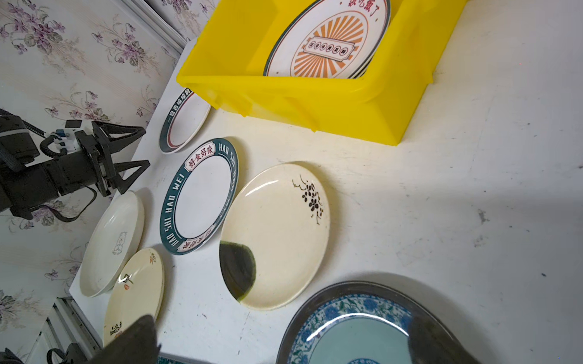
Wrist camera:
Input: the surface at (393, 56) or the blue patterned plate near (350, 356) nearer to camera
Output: the surface at (393, 56)
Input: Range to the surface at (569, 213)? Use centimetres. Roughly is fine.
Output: Approximately 17 cm.
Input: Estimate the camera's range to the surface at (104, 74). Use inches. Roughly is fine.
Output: The surface at (104, 74) sits about 27 in away.
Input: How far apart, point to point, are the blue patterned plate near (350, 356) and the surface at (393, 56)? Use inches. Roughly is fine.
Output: roughly 8 in
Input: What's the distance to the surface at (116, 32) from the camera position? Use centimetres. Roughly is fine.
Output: Maybe 70 cm.
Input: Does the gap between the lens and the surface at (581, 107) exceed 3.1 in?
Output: Yes.
